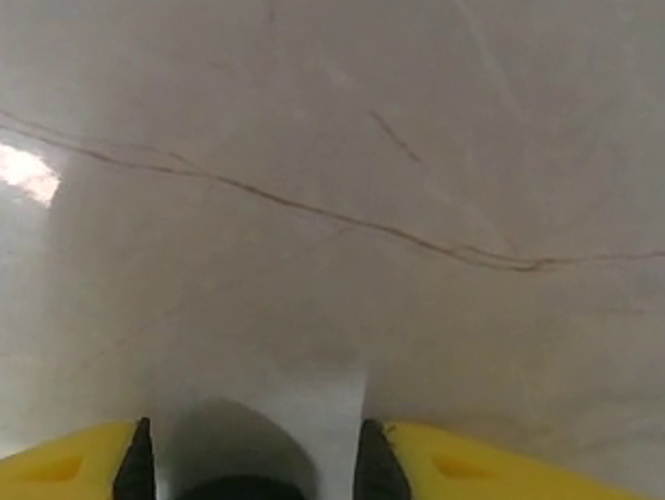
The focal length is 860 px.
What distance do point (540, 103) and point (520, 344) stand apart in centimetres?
2.5

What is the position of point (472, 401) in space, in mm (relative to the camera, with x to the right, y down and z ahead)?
(14, 15, 92)

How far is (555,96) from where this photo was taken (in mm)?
76

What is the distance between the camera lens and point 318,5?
7.3 centimetres

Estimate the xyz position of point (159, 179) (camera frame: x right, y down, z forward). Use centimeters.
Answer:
(-1.7, -0.7, 8.2)

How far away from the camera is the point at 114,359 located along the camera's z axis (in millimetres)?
92

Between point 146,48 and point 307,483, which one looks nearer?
point 146,48

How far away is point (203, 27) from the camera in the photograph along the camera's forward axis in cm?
7.5

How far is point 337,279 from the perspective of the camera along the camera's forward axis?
0.09 metres

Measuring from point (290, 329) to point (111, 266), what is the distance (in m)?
0.02

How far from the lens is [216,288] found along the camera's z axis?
87 millimetres

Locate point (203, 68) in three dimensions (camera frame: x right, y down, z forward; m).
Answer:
(-0.012, -0.017, 0.076)

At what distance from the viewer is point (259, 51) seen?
75 millimetres

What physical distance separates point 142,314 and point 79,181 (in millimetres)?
16

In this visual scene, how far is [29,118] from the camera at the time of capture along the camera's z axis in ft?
0.26

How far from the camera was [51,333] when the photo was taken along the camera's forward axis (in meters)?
0.09
